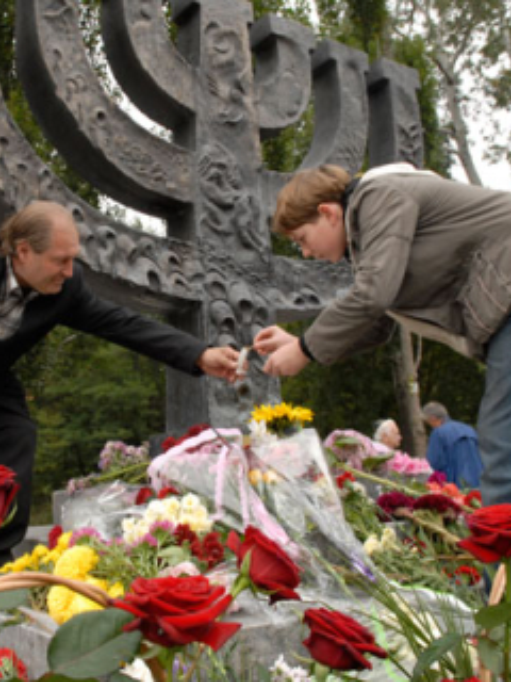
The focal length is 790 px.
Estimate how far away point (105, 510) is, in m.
2.885
